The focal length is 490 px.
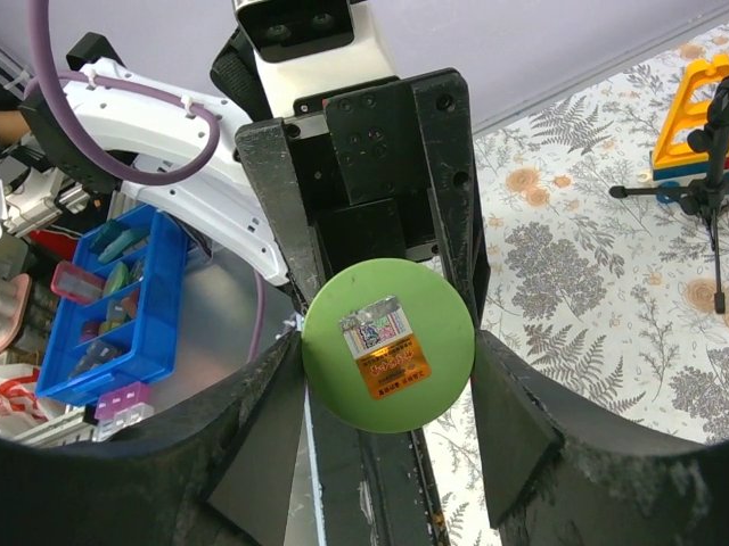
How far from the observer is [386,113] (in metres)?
0.214

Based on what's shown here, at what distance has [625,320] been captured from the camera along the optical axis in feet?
1.705

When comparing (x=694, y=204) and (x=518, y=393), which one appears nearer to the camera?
(x=518, y=393)

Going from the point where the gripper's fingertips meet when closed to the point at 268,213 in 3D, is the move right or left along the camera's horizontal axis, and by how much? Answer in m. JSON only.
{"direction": "left", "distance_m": 0.048}

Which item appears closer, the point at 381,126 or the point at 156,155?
the point at 381,126

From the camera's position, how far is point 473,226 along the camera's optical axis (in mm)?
206

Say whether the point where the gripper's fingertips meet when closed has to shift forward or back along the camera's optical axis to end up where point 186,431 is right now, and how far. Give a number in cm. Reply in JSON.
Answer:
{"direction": "back", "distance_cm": 7.4}

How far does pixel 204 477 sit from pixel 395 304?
7.7cm

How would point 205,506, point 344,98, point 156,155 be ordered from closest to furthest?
point 205,506
point 344,98
point 156,155

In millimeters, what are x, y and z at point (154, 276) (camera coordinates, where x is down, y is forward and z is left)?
(7, 824, 343)

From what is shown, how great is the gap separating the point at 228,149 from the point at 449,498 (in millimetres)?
402

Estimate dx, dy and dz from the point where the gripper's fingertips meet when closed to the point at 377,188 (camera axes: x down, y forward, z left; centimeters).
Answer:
(-6.0, 8.4, 0.1)

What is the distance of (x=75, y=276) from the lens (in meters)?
0.901

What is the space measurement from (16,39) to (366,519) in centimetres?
73.6

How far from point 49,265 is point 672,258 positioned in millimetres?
2844

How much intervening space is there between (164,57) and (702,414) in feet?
2.552

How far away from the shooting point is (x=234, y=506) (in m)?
0.081

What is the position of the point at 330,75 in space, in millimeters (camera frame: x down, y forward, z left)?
(-87, 219, 15)

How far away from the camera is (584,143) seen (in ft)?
2.205

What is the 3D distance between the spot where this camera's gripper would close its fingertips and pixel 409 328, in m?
0.015

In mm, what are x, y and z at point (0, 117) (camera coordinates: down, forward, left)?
(-193, 632, 450)

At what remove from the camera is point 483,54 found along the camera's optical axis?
2.482 feet

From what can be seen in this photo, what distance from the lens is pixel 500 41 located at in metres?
0.745

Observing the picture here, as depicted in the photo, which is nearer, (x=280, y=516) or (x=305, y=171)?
(x=280, y=516)

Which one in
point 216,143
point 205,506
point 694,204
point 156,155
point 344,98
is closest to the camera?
point 205,506

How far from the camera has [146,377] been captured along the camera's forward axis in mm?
776

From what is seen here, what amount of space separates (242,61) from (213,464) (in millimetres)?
251
